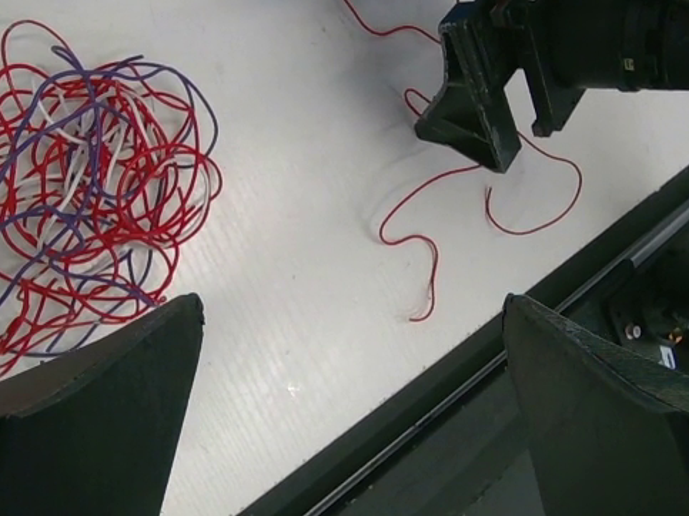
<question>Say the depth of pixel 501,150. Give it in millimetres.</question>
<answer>320</answer>
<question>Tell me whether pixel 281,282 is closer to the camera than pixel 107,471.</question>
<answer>no</answer>
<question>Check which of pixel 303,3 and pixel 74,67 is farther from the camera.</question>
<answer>pixel 303,3</answer>
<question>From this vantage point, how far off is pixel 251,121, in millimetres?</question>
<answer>327</answer>
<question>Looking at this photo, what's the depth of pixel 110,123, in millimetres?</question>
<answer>283</answer>
